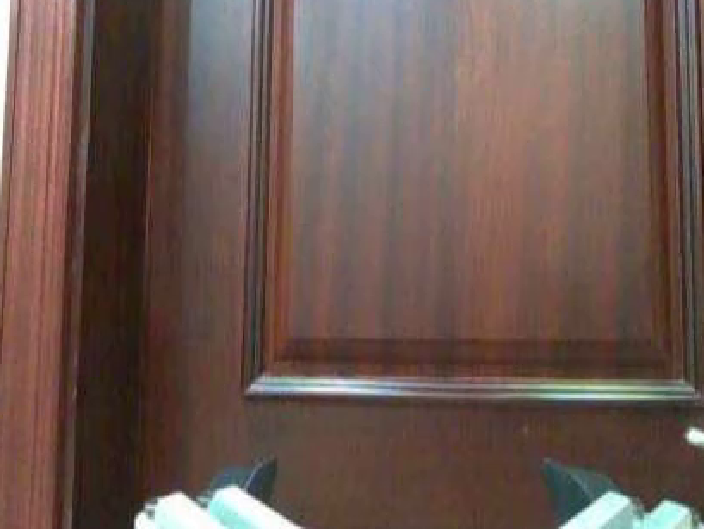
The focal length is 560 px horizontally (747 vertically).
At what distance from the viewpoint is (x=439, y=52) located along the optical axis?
0.578 meters

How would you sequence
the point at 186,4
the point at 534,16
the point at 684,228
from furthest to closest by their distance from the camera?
the point at 186,4
the point at 534,16
the point at 684,228

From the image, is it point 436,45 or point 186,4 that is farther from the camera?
point 186,4

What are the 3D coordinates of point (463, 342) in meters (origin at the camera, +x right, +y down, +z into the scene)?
(0.111, 0.057, 0.543)

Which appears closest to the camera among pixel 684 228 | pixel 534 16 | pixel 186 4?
pixel 684 228

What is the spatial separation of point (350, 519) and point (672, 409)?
12.36 inches

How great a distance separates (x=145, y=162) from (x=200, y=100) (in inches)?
3.06

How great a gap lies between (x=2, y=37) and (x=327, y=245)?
36.1cm

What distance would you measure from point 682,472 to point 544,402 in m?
0.130

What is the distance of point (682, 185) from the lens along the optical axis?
1.679ft

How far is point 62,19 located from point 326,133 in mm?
258

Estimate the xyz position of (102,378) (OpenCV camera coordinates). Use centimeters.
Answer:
(-23.8, 8.2, 54.8)

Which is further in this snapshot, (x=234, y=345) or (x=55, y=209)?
(x=234, y=345)

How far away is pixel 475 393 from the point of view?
1.754 ft

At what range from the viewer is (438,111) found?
1.877 ft

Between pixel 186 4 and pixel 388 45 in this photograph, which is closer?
pixel 388 45

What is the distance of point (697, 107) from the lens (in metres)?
0.516

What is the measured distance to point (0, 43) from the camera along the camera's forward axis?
583 millimetres

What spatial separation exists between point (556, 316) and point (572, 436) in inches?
3.40

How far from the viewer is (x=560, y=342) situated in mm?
523

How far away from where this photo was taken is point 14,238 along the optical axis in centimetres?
52.7

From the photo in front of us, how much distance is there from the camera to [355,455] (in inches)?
21.83

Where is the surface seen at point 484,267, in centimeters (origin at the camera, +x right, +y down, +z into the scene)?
(13.2, 0.2, 54.6)
